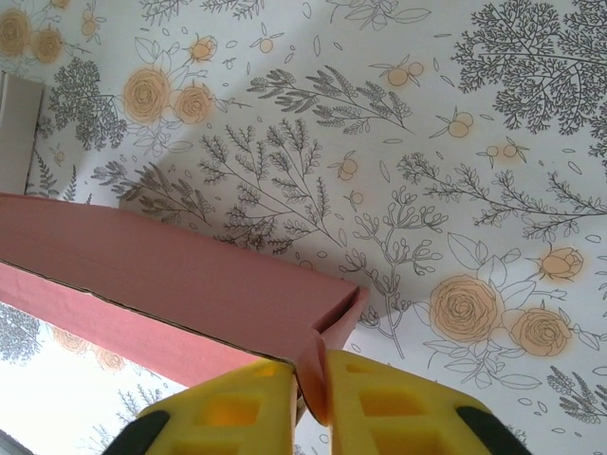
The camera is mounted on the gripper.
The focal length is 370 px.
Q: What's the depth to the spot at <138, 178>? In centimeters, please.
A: 27.4 cm
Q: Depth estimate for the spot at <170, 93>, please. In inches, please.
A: 10.4 in
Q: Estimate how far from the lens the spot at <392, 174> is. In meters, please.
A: 0.224 m
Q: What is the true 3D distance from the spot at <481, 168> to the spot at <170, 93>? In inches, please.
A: 8.5 in
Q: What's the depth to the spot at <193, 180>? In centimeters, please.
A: 26.1 cm
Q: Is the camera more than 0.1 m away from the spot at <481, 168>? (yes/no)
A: Yes
